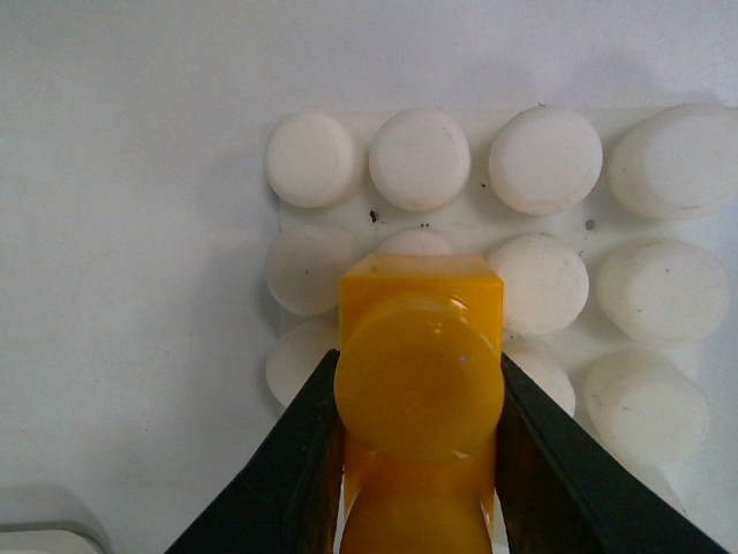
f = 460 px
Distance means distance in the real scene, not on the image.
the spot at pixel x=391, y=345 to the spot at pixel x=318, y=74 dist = 10.9 cm.
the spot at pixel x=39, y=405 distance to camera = 20.0 cm.
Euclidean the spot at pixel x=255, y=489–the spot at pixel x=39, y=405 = 19.1 cm.
